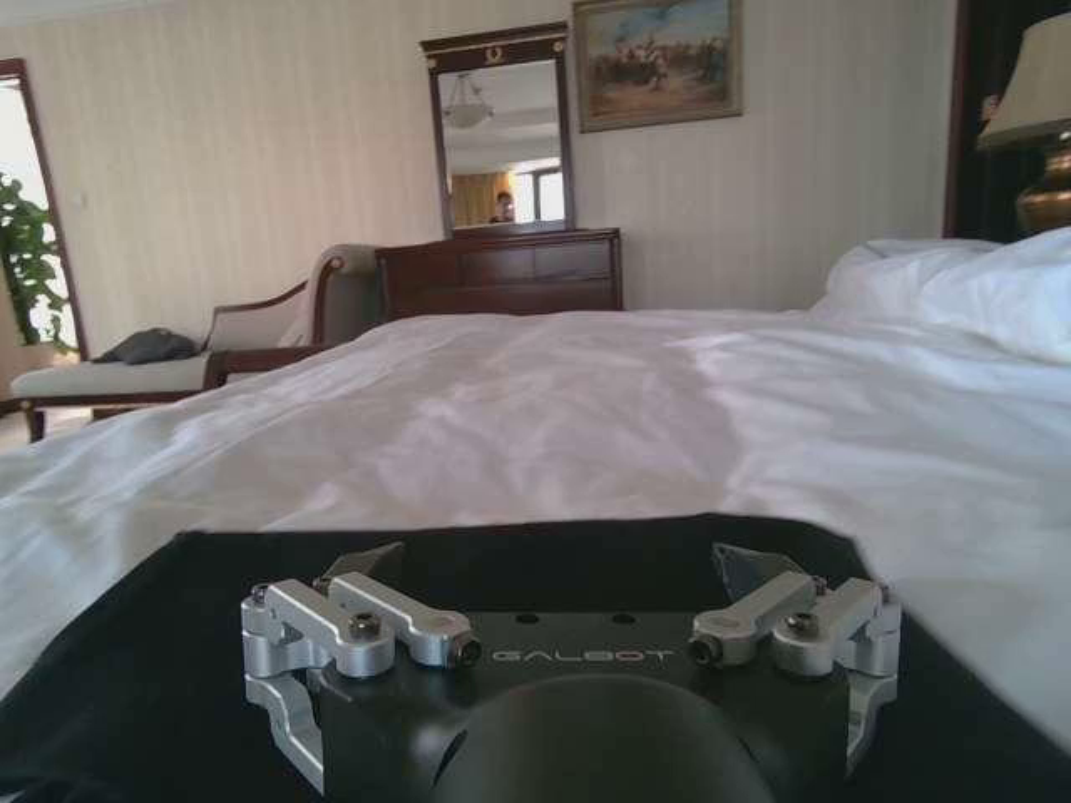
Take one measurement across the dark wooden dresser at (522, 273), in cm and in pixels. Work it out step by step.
Actual size ≈ 114.4 cm
Opposite edges: (381, 282), (620, 267)
Apparent size = √((620 - 381)² + (282 - 267)²) = 239 px
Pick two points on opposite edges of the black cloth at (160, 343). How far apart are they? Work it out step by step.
Actual size ≈ 46.8 cm
Opposite edges: (106, 351), (191, 340)
Apparent size = √((191 - 106)² + (351 - 340)²) = 86 px
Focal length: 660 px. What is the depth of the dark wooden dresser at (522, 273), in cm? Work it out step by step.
Distance = focal length × actual size / apparent size = 660 × 114.4 / 239 = 315.9 cm
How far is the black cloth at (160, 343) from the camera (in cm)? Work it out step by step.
Distance = focal length × actual size / apparent size = 660 × 46.8 / 86 = 359.2 cm
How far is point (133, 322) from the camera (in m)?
3.910
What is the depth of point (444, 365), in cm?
86.8
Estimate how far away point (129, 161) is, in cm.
370.0
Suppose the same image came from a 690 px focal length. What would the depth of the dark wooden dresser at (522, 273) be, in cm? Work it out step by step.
Distance = focal length × actual size / apparent size = 690 × 114.4 / 239 = 330.3 cm
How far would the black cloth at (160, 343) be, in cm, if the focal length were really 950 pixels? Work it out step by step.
Distance = focal length × actual size / apparent size = 950 × 46.8 / 86 = 517.0 cm
